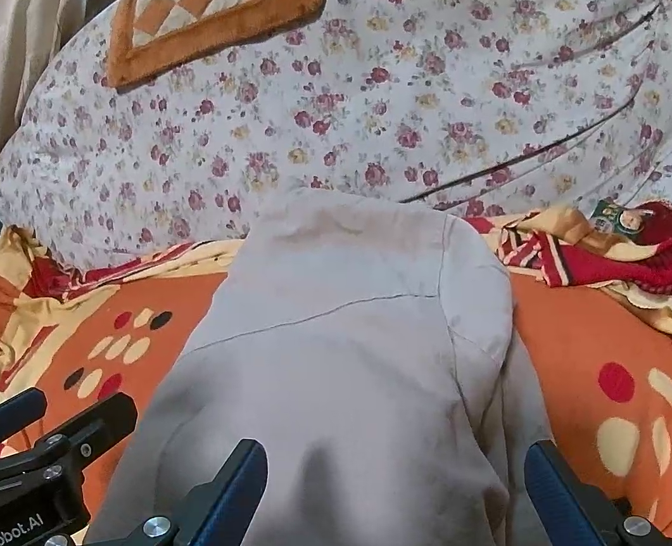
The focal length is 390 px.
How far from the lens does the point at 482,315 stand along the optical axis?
0.18m

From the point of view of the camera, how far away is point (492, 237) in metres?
0.40

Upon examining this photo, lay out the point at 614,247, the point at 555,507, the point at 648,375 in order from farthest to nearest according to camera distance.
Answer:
the point at 614,247
the point at 648,375
the point at 555,507

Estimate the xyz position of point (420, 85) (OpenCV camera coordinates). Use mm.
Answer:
(98, -244, 452)

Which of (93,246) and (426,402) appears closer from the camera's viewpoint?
(426,402)

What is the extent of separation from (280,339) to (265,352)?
0.01 meters

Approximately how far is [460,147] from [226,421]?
0.40m

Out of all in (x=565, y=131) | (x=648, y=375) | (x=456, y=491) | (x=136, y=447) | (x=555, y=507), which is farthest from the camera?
(x=565, y=131)

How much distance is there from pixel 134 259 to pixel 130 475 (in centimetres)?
51.1

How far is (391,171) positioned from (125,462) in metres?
0.41

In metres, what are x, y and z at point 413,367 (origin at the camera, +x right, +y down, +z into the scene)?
(0.033, 0.040, 0.161)

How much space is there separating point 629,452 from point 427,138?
15.61 inches

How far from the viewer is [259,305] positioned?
0.24m

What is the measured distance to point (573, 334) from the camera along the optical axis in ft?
0.80

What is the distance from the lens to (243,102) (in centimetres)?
51.3

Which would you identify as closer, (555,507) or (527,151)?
(555,507)

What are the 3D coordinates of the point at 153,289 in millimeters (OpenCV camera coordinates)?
(-247, 13, 488)

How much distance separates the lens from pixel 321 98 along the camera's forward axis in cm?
49.1

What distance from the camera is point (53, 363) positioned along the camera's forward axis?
15.13 inches

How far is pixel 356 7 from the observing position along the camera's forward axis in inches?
17.61

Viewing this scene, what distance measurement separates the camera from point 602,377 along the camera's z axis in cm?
20.3

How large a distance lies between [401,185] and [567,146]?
0.21 metres

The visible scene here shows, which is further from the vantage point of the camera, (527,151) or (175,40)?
(175,40)
